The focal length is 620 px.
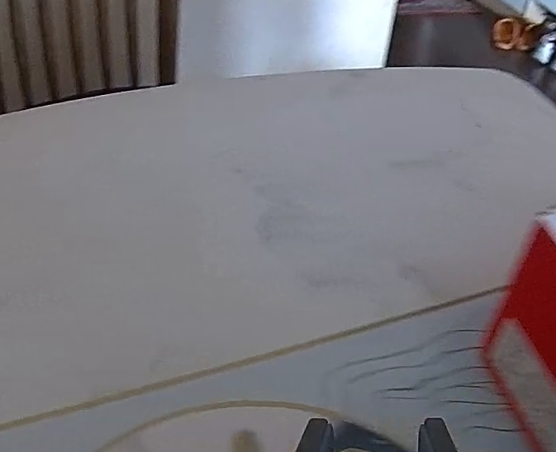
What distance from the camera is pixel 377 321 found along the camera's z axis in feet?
1.191

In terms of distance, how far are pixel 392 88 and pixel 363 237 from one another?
0.679 ft

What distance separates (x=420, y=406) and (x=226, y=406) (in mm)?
105

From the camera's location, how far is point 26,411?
0.305 metres

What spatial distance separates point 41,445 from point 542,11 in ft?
8.805

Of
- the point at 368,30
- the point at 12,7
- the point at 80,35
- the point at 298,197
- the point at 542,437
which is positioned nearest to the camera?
the point at 542,437

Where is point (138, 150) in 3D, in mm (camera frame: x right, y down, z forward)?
(-109, -59, 472)

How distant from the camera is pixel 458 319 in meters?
0.366

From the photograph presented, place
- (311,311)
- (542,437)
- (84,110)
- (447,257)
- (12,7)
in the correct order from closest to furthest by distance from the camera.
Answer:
(542,437)
(311,311)
(447,257)
(84,110)
(12,7)

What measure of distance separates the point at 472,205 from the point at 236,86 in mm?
236

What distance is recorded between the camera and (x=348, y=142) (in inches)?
19.44

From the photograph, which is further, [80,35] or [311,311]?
[80,35]

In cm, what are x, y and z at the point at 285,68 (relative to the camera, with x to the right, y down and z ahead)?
(1.0, -35.5, 136.9)

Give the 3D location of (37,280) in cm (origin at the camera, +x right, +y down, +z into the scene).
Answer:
(-15.4, 3.1, 37.2)

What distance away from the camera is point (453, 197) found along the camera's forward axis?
453 mm

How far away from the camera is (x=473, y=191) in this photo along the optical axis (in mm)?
460

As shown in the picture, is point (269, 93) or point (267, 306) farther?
point (269, 93)

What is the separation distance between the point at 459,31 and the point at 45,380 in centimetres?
255.3

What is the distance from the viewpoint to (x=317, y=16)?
130.8 centimetres

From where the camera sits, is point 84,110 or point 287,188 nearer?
point 287,188

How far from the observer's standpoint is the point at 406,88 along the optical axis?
0.568m

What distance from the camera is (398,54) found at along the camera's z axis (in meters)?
2.294

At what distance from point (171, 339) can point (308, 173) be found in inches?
6.90
